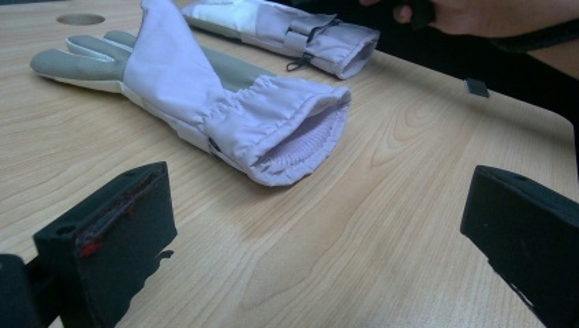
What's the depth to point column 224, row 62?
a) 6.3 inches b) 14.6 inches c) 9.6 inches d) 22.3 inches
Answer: c
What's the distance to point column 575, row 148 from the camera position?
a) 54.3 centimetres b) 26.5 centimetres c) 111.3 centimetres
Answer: b
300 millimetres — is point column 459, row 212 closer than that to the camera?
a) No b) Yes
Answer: b
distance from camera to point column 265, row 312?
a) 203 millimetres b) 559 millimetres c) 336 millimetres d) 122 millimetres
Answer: d
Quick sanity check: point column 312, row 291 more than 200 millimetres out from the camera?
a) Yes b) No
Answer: b
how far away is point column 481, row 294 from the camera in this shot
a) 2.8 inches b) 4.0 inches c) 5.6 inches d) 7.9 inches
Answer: c
